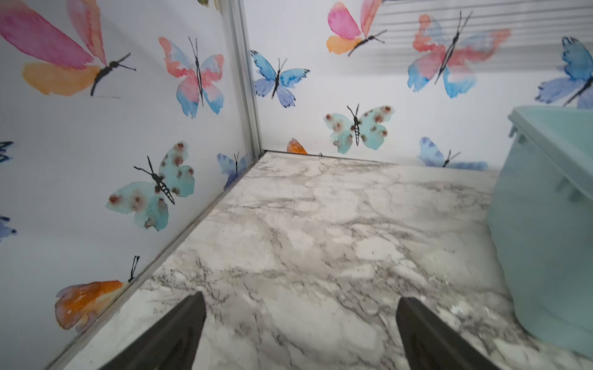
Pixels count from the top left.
- pixel (201, 76) → the box wall at (545, 224) length: 48.2 cm
- the box wall at (545, 224) depth value: 16.8 cm
- pixel (450, 244)–pixel (234, 323) distance: 27.1 cm
- pixel (456, 25) distance from viewpoint: 35.1 cm
